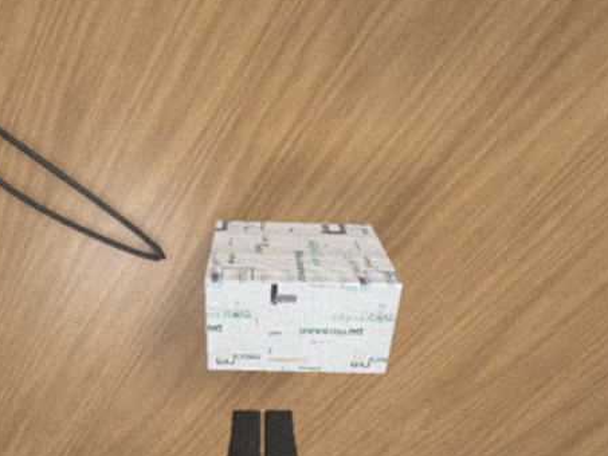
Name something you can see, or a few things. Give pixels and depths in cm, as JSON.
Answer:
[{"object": "box", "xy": [299, 298], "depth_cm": 20.7}]

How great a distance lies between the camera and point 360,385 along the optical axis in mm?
324

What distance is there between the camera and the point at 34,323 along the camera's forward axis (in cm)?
28.0

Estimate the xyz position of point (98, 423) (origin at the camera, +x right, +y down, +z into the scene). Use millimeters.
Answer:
(-156, 149, 321)

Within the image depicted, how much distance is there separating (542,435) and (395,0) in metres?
0.332

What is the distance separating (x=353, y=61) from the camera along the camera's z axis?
233mm

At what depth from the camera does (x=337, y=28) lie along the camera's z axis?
0.226m

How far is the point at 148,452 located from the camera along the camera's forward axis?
1.107 ft

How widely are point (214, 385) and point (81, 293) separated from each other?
11.4 centimetres

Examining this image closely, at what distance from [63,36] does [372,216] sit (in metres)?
0.189

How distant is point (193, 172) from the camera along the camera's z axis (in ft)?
0.816

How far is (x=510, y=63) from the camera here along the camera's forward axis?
0.241 meters

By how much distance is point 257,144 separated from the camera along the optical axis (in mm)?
246

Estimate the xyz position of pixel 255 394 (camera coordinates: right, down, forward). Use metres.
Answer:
(-0.036, 0.123, 0.321)
